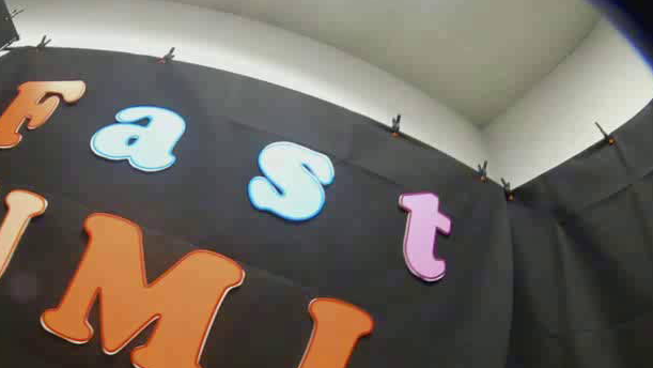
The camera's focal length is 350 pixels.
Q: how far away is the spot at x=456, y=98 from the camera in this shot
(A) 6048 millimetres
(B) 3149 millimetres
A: B
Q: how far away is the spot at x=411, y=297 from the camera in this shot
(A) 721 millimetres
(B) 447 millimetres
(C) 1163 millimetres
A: A
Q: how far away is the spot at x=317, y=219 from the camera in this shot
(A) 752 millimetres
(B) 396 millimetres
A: A
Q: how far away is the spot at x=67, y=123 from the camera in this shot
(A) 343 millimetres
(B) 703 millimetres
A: B
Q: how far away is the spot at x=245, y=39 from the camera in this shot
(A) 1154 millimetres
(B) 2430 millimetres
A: B
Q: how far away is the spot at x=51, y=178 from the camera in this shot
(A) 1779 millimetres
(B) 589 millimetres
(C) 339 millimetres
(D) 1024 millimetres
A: B
